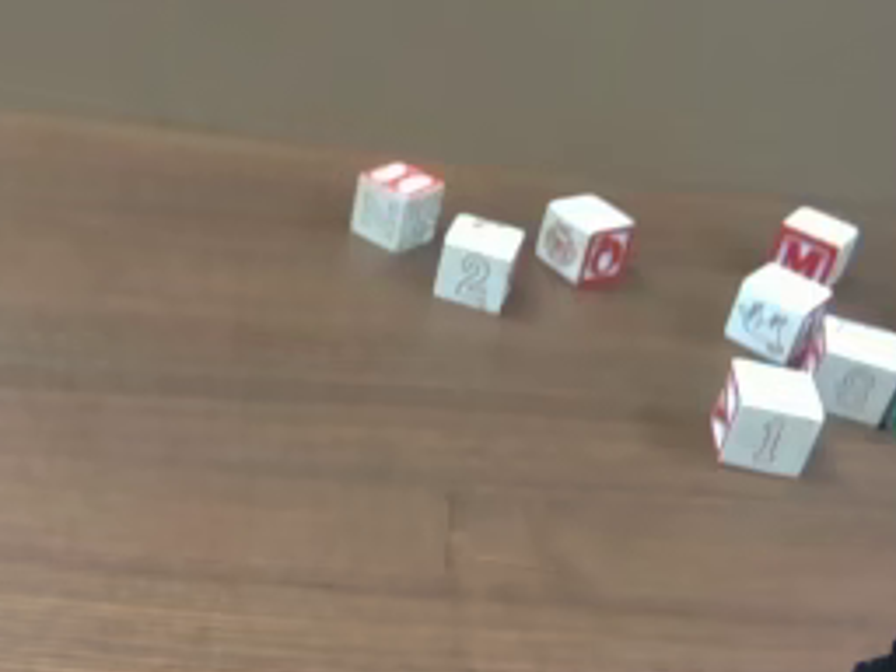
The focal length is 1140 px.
Tell me the width of the pale wooden cube located at [764, 407] in the real world. No need to be exact. 36 mm.
